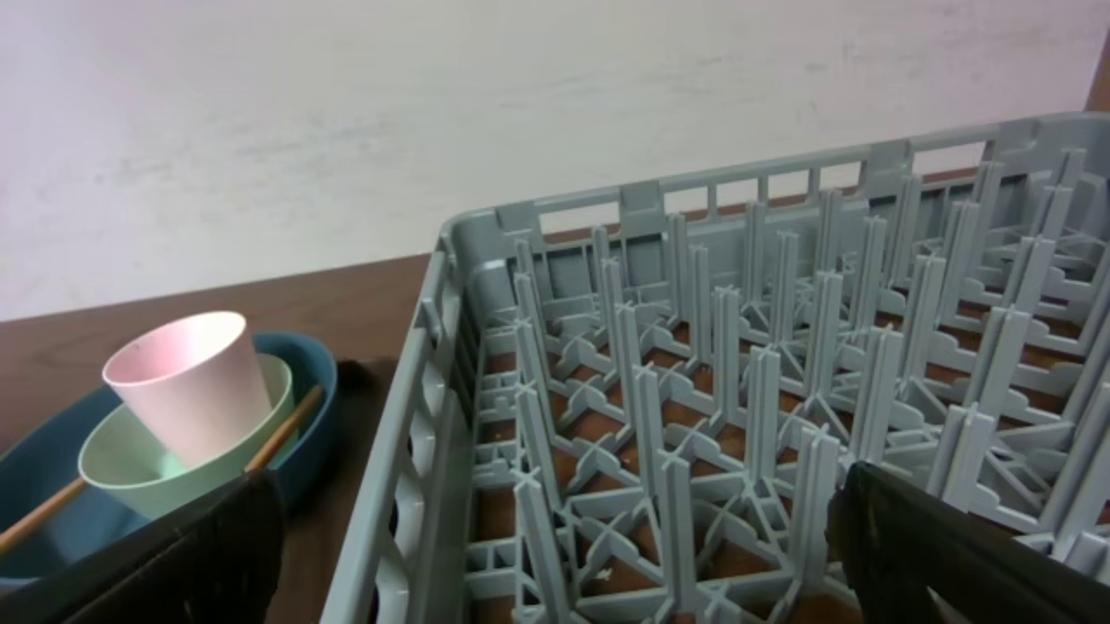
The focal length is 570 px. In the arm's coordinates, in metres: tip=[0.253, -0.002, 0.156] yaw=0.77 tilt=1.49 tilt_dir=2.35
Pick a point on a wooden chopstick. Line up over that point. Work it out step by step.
Wooden chopstick: at (32, 520)
Where the gripper would land: below the image
Gap right in the image ~ -0.288 m
Gap up in the image ~ 0.128 m
Image right, in the arm's axes = (cos(yaw), sin(yaw)) = (cos(0.77), sin(0.77)) = (0.718, 0.696)
Image up, in the arm's axes = (-sin(yaw), cos(yaw)) = (-0.696, 0.718)
Move = gap right * image right + gap up * image up = -0.288 * (0.718, 0.696) + 0.128 * (-0.696, 0.718) = (-0.296, -0.109) m
Goal = tip + move = (0.253, -0.002) + (-0.296, -0.109) = (-0.043, -0.111) m
Length of the move = sqrt((-0.296)**2 + (-0.109)**2) = 0.315 m
Lined up to begin with (within 0.02 m)? 0.315 >= 0.02, so no
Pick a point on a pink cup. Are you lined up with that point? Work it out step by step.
Pink cup: at (182, 373)
Where the gripper would land: below the image
Gap right in the image ~ -0.216 m
Gap up in the image ~ 0.180 m
Image right, in the arm's axes = (cos(yaw), sin(yaw)) = (cos(0.77), sin(0.77)) = (0.718, 0.696)
Image up, in the arm's axes = (-sin(yaw), cos(yaw)) = (-0.696, 0.718)
Move = gap right * image right + gap up * image up = -0.216 * (0.718, 0.696) + 0.180 * (-0.696, 0.718) = (-0.280, -0.021) m
Goal = tip + move = (0.253, -0.002) + (-0.280, -0.021) = (-0.027, -0.023) m
Length of the move = sqrt((-0.280)**2 + (-0.021)**2) = 0.281 m
Lined up (within 0.02 m)? 0.281 >= 0.02, so no
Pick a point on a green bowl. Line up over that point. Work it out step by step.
Green bowl: at (129, 467)
Where the gripper would land: below the image
Gap right in the image ~ -0.285 m
Gap up in the image ~ 0.182 m
Image right, in the arm's axes = (cos(yaw), sin(yaw)) = (cos(0.77), sin(0.77)) = (0.718, 0.696)
Image up, in the arm's axes = (-sin(yaw), cos(yaw)) = (-0.696, 0.718)
Move = gap right * image right + gap up * image up = -0.285 * (0.718, 0.696) + 0.182 * (-0.696, 0.718) = (-0.331, -0.068) m
Goal = tip + move = (0.253, -0.002) + (-0.331, -0.068) = (-0.078, -0.070) m
Length of the move = sqrt((-0.331)**2 + (-0.068)**2) = 0.338 m
Lined up to begin with (within 0.02 m)? 0.338 >= 0.02, so no
